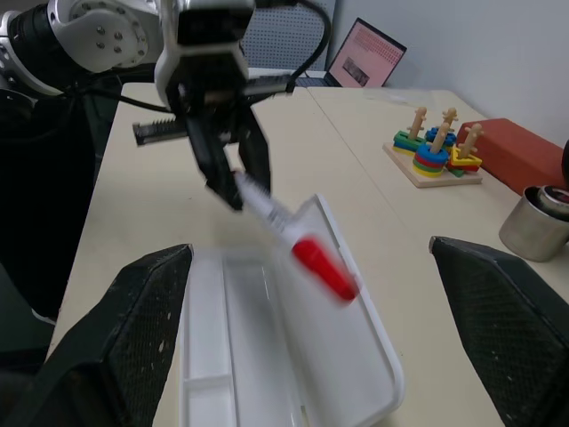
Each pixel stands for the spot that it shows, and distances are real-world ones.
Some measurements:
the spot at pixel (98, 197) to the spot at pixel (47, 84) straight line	17 centimetres
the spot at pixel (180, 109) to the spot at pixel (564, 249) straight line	51 centimetres
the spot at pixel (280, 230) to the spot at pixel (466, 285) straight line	11 centimetres
